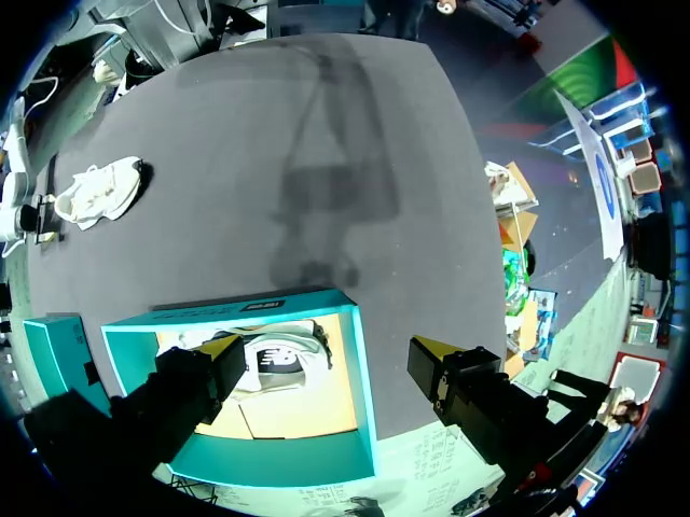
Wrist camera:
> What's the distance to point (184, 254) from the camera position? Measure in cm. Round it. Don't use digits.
Thirty-three centimetres
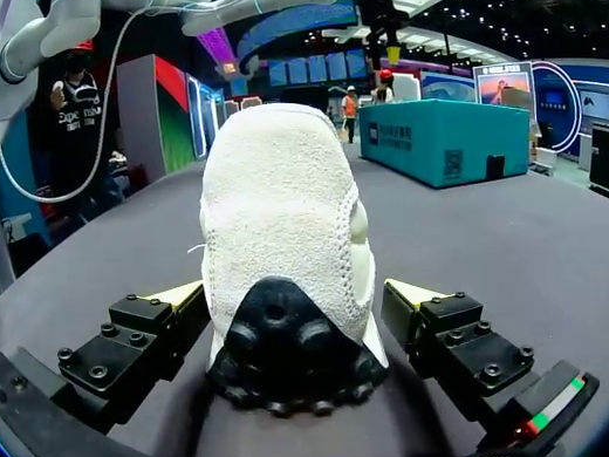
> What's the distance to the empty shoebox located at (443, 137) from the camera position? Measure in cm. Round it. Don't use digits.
Thirty-two centimetres
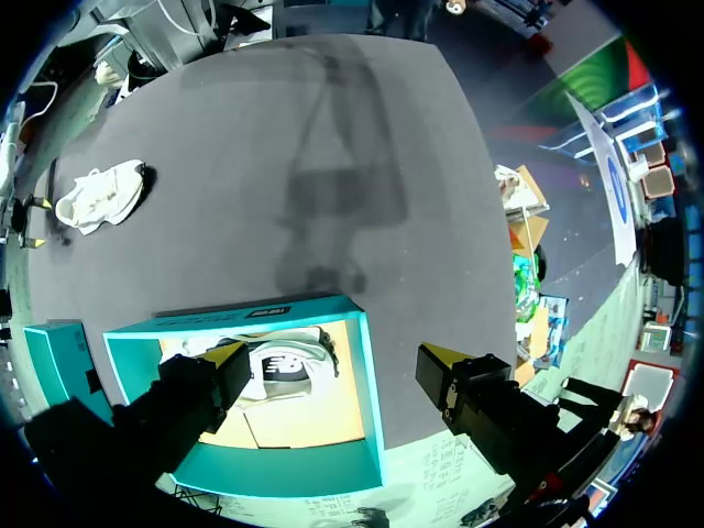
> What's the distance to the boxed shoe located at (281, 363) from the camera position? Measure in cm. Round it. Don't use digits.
Thirty centimetres
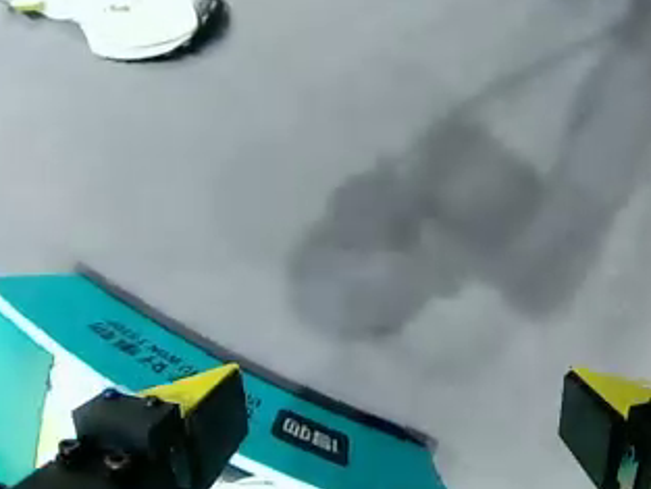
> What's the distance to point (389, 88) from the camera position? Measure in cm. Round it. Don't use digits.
Thirty-seven centimetres
